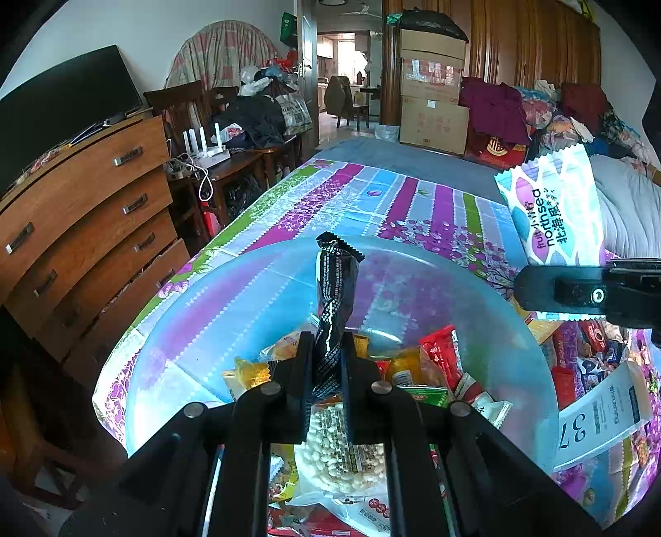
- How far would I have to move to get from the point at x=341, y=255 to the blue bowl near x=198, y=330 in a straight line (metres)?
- 0.288 m.
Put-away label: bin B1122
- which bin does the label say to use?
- Bin B1122
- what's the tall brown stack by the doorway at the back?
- Cardboard boxes
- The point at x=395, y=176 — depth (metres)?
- 0.759 m.
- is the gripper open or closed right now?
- The gripper looks closed on a dark, shiny wrapper.
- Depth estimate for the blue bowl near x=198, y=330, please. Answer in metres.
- 0.316 m.
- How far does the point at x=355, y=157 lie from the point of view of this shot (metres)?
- 0.891 m.
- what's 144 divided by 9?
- 16
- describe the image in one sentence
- A black gripper holds a dark wrapper above a translucent bowl of packaged snacks on a colorful tablecloth, in a cluttered room with furniture and stacked boxes.
